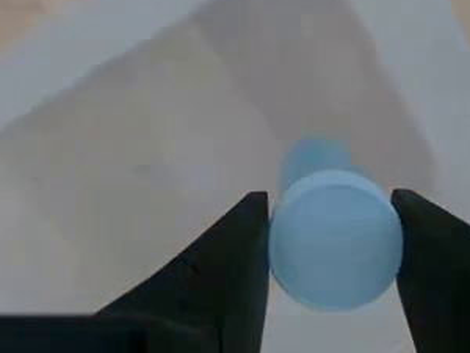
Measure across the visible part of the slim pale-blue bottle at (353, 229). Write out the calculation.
True size ≈ 2.4 cm
Endpoints: (271, 217), (401, 237)
Apparent size = √((401 - 271)² + (237 - 217)²) = 132 px
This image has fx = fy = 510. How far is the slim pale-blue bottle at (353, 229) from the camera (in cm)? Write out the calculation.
Distance from the camera = focal length × true size / apparent size = 510 × 2.4 / 132 = 9.3 cm
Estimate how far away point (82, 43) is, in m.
0.191
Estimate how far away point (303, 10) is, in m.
0.194
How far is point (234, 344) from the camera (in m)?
0.067
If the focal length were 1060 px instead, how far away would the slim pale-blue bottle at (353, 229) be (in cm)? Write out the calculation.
Distance from the camera = focal length × true size / apparent size = 1060 × 2.4 / 132 = 19.3 cm
